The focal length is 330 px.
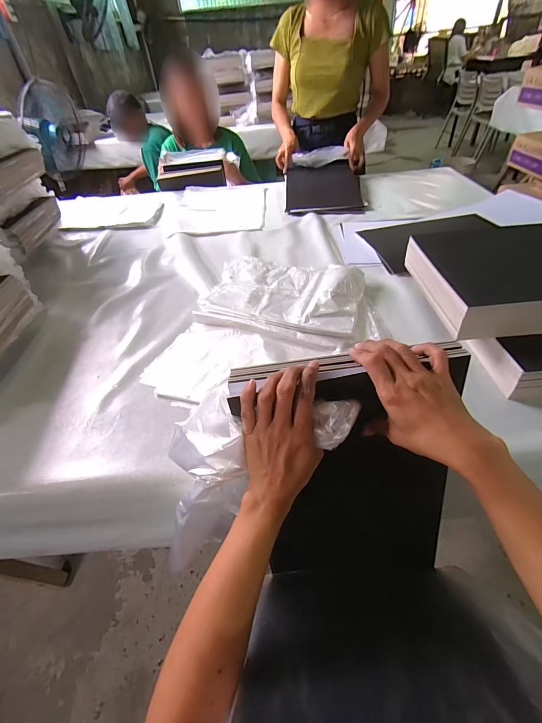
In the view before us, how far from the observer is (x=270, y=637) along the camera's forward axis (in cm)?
32.9

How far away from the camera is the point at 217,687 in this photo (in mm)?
268

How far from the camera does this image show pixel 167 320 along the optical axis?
710 millimetres

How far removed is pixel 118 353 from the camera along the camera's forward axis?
64.0 centimetres

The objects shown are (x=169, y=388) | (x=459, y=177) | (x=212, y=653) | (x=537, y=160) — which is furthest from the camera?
(x=537, y=160)

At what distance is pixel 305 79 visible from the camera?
1.146 metres

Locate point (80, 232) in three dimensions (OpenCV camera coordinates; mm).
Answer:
(-617, -419, 1056)

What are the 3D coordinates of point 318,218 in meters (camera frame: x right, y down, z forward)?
(0.146, -0.443, 1.010)

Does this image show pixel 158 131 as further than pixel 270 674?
Yes

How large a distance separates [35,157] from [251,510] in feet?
3.771

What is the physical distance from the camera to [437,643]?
29.9 cm

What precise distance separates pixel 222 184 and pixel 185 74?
45.6cm

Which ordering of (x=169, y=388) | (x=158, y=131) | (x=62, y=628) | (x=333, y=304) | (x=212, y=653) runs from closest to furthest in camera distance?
1. (x=212, y=653)
2. (x=169, y=388)
3. (x=333, y=304)
4. (x=62, y=628)
5. (x=158, y=131)

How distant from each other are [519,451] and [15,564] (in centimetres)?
139.4

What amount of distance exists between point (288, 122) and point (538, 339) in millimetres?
1163

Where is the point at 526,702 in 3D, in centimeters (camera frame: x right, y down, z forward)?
(18.0, 24.0, 23.0)

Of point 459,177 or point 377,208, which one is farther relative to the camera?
point 459,177

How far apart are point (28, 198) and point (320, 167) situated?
3.160 feet

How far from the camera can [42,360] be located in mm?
652

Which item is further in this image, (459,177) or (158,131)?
(158,131)

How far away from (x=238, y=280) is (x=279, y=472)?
21.52 inches

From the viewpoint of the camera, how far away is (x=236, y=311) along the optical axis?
67.9cm

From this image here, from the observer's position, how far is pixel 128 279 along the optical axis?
33.40 inches
